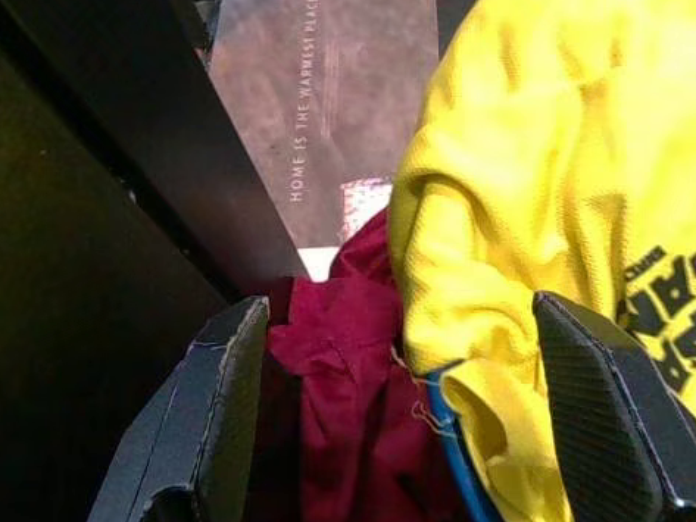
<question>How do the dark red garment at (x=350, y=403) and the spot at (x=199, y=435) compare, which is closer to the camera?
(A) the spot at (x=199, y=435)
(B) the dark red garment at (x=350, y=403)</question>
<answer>A</answer>
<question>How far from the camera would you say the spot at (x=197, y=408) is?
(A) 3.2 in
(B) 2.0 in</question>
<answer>A</answer>
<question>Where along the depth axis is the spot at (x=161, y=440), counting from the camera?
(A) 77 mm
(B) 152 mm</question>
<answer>A</answer>
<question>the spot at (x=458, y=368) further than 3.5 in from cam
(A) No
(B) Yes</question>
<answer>B</answer>
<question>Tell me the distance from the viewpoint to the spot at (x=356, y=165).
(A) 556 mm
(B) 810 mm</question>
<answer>B</answer>
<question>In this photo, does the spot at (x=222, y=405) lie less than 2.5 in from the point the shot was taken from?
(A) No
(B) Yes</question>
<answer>A</answer>
